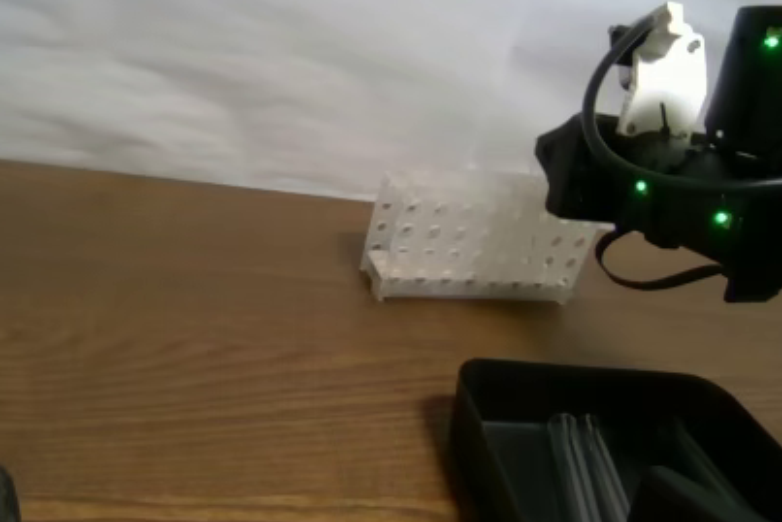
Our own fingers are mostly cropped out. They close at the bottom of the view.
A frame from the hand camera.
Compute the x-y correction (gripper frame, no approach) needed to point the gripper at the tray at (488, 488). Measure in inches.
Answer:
3.0 inches right, then 6.7 inches down
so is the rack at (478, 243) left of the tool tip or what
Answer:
no
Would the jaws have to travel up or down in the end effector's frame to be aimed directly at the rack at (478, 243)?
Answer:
down
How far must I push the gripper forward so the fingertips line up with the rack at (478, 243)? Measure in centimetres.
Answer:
39.1 centimetres
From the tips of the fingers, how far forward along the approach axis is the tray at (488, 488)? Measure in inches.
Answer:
6.9 inches
